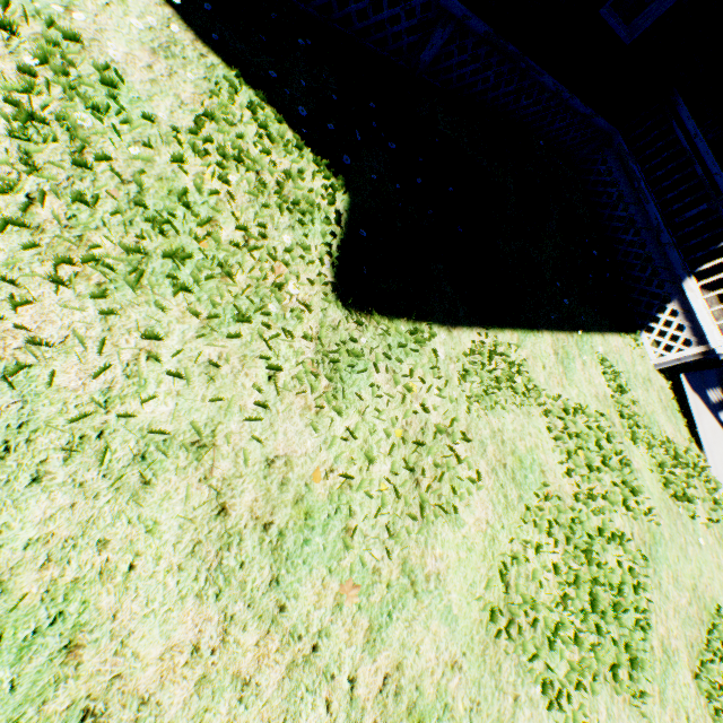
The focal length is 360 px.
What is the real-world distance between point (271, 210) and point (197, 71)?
143 centimetres

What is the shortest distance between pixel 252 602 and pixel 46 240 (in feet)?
7.83

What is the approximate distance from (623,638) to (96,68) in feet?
22.1

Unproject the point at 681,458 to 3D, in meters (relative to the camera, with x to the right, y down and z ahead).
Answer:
(5.42, 1.63, 6.11)

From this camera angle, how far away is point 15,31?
234 centimetres

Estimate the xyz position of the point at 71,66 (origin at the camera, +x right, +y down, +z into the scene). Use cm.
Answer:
(-197, -201, 246)

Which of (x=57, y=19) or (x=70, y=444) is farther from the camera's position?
(x=57, y=19)

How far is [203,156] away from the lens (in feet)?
9.12

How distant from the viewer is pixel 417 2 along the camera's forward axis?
4.79 meters

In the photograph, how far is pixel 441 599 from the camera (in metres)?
2.70

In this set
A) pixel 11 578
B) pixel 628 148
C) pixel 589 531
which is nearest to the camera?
pixel 11 578

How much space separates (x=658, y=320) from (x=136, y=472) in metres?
10.1

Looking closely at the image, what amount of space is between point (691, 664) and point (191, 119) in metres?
7.66

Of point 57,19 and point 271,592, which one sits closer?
point 271,592

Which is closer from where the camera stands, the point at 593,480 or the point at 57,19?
the point at 57,19

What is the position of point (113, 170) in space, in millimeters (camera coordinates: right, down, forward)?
(-1616, -1248, 2355)

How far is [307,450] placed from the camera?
253 cm

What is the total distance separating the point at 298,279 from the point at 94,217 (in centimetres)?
135

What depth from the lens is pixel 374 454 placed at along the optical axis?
9.20 ft

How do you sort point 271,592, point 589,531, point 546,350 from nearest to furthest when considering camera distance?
point 271,592 < point 589,531 < point 546,350

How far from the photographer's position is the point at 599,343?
626 cm

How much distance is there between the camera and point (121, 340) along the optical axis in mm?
2121

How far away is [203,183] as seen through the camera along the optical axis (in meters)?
2.70
